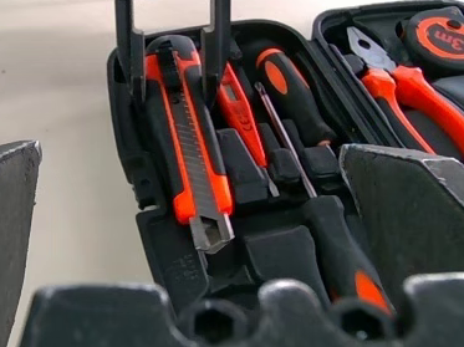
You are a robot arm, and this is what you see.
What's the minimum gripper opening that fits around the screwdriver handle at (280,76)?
0.023 m
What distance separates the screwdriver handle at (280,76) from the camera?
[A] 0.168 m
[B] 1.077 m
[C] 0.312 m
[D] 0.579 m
C
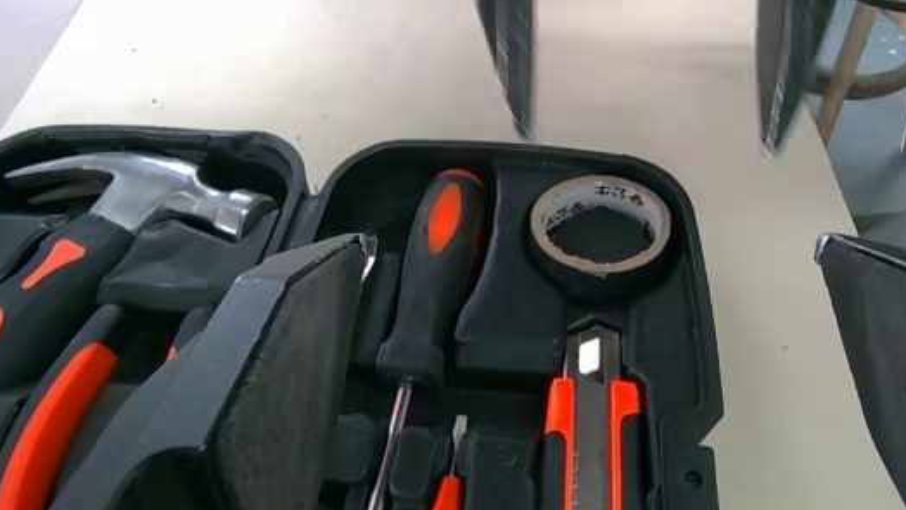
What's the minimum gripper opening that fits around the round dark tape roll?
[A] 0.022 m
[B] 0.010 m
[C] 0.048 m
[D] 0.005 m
C
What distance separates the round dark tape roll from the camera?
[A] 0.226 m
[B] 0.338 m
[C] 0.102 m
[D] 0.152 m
A
